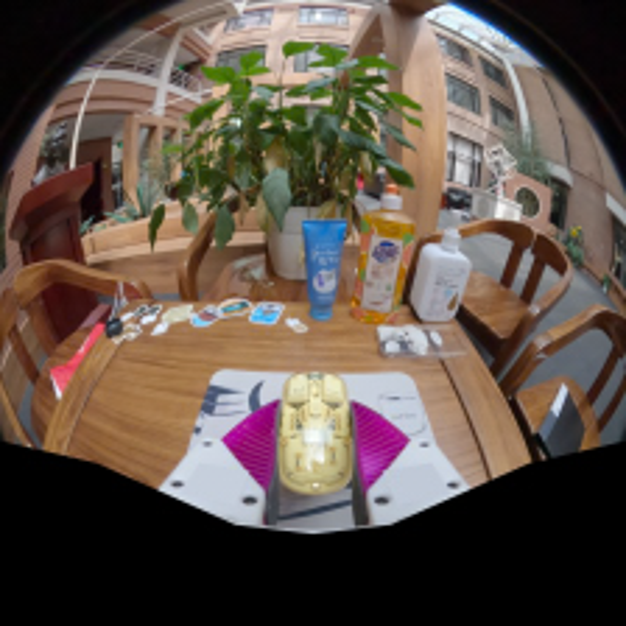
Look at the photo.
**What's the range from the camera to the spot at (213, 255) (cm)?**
about 135.4 centimeters

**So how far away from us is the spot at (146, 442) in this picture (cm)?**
about 19.4 centimeters

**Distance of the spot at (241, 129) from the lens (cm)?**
about 55.8 centimeters

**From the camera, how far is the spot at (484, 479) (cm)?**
about 16.1 centimeters

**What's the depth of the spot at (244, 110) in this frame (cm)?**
about 50.3 centimeters

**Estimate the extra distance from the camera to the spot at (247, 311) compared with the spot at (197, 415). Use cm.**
about 17.6 centimeters

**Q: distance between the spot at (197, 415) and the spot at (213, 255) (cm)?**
about 128.9 centimeters

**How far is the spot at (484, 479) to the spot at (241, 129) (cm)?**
about 92.5 centimeters

